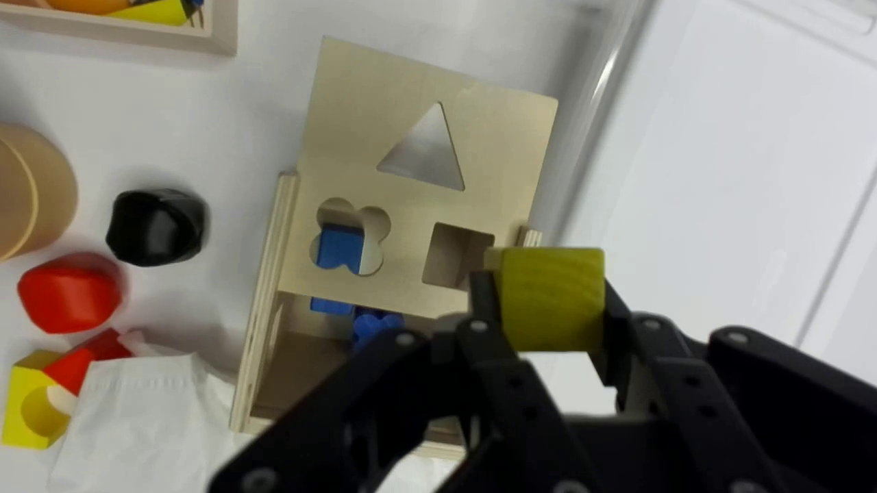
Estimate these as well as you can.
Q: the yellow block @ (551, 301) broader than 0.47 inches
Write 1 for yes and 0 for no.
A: 1
